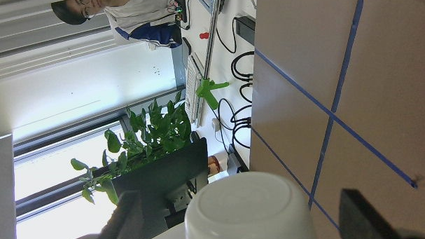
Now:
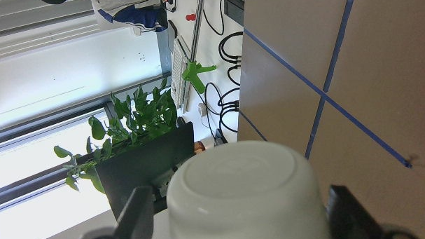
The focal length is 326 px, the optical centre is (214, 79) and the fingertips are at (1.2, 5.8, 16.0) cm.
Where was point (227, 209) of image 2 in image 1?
[232, 235]
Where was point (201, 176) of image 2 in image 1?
[213, 204]
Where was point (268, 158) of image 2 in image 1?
[268, 189]
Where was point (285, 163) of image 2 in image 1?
[281, 194]
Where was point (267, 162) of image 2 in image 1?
[267, 192]
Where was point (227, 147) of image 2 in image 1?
[235, 177]
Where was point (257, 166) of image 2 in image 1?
[259, 196]
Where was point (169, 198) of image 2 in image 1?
[187, 221]
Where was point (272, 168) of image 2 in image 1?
[271, 198]
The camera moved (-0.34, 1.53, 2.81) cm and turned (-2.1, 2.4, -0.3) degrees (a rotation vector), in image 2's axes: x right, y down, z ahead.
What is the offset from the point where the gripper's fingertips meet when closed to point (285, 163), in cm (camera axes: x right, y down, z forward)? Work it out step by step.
In image 1: (281, 194)
Lens distortion: small
Without the rotation = (281, 194) rotated by (2.1, -2.4, 0.3) degrees = (266, 180)
Disparity in x = 266 − 285 = -19 px
Pixels from centre = 266 − 214 = 52 px
Depth = (focal length × move right − pixels from centre × move ahead) ÷ disparity = (326 × (-0.34) − 52 × 2.81) ÷ (-19) = (-110.84 − 146.12) ÷ (-19) = -256.96 ÷ (-19) = 13.5 cm
Right of the camera = (x − centre x) × depth ÷ focal length = (285 − 214) × 13.5 ÷ 326 = 2.9 cm
Down from the camera = (y − centre y) × depth ÷ focal length = (163 − 79) × 13.5 ÷ 326 = 3.5 cm
From the fingertips = (right, down, depth) − fingertips = (2.9, 3.5, 13.5) − (1.2, 5.8, 16.0) = (1.7, -2.3, -2.5) cm
Between the fingers? no
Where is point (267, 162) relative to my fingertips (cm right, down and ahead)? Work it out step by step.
In image 1: (267, 192)
Lens distortion: small
Without the rotation = (267, 192) rotated by (2.1, -2.4, 0.3) degrees = (252, 178)
Disparity in y = 178 − 162 = 16 px
Pixels from centre = 178 − 79 = 99 px
Depth = (focal length × move down − pixels from centre × move ahead) ÷ disparity = (326 × 1.53 − 99 × 2.81) ÷ 16 = (498.78 − 278.19) ÷ 16 = 220.59 ÷ 16 = 13.8 cm
Right of the camera = (x − centre x) × depth ÷ focal length = (267 − 214) × 13.8 ÷ 326 = 2.2 cm
Down from the camera = (y − centre y) × depth ÷ focal length = (162 − 79) × 13.8 ÷ 326 = 3.5 cm
From the fingertips = (right, down, depth) − fingertips = (2.2, 3.5, 13.8) − (1.2, 5.8, 16.0) = (1.0, -2.3, -2.2) cm
Between the fingers? no
